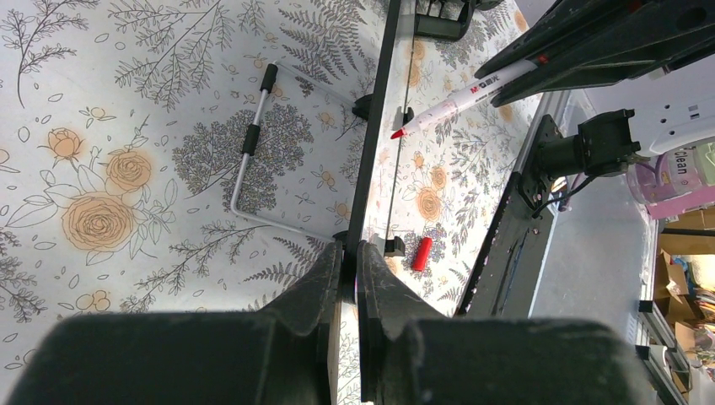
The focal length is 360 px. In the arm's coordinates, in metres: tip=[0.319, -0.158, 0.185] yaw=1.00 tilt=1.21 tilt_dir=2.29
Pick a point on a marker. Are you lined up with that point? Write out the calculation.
Marker: pixel (482, 89)
Spot straight below the gripper: (228, 273)
Error right in the image ≈ 0.058 m
Error up in the image ≈ 0.082 m
Image right, in the arm's axes = (cos(yaw), sin(yaw)) = (cos(1.00), sin(1.00)) = (0.540, 0.841)
Image up, in the arm's axes = (-sin(yaw), cos(yaw)) = (-0.841, 0.540)
Move = error right * image right + error up * image up = 0.058 * (0.540, 0.841) + 0.082 * (-0.841, 0.540) = (-0.038, 0.093) m
Goal = tip + move = (0.319, -0.158) + (-0.038, 0.093) = (0.281, -0.065) m
Distance to move = sqrt((-0.038)^2 + 0.093^2) = 0.100 m
Lined up (within 0.02 m)? 0.100 >= 0.02, so no
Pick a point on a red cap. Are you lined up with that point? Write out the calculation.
Red cap: pixel (425, 245)
Spot straight below the gripper: (228, 273)
Error right in the image ≈ 0.217 m
Error up in the image ≈ 0.040 m
Image right, in the arm's axes = (cos(yaw), sin(yaw)) = (cos(1.00), sin(1.00)) = (0.540, 0.841)
Image up, in the arm's axes = (-sin(yaw), cos(yaw)) = (-0.841, 0.540)
Move = error right * image right + error up * image up = 0.217 * (0.540, 0.841) + 0.040 * (-0.841, 0.540) = (0.084, 0.204) m
Goal = tip + move = (0.319, -0.158) + (0.084, 0.204) = (0.403, 0.046) m
Distance to move = sqrt(0.084^2 + 0.204^2) = 0.221 m
Lined up (within 0.02 m)? 0.221 >= 0.02, so no
